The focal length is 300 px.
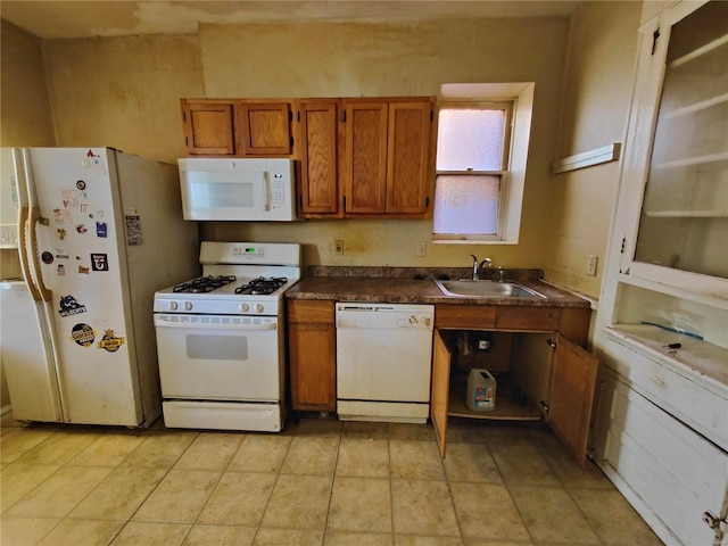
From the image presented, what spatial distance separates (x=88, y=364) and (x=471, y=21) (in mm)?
3413

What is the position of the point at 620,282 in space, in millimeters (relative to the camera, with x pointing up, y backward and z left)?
(-51, -1570, -1345)

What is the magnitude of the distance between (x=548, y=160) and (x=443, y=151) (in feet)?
2.57

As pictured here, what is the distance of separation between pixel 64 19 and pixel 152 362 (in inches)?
98.0

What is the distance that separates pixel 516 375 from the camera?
241 cm

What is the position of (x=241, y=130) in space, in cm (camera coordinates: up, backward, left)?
(100, -210, 86)

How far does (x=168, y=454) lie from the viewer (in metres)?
1.78

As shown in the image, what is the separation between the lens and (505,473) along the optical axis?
166cm

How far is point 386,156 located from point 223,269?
5.01 ft

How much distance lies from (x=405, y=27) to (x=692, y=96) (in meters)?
1.70

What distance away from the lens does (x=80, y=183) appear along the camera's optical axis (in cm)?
168

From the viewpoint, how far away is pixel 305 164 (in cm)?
212

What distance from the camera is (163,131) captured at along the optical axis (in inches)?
95.8

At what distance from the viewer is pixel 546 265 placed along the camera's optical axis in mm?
2340

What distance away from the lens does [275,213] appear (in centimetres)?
209

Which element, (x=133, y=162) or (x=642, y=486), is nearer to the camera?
(x=642, y=486)

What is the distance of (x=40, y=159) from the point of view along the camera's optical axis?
1.66m

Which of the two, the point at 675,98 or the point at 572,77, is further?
the point at 572,77

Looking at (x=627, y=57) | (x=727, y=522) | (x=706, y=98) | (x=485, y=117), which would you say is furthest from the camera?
(x=485, y=117)

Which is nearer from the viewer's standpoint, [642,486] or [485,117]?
[642,486]

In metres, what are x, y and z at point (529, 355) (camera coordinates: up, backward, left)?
(-0.62, -2.24, -1.24)

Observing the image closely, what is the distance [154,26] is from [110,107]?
28.2 inches

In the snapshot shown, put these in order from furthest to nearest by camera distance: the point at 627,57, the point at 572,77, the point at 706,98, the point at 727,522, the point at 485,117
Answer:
1. the point at 485,117
2. the point at 572,77
3. the point at 627,57
4. the point at 706,98
5. the point at 727,522
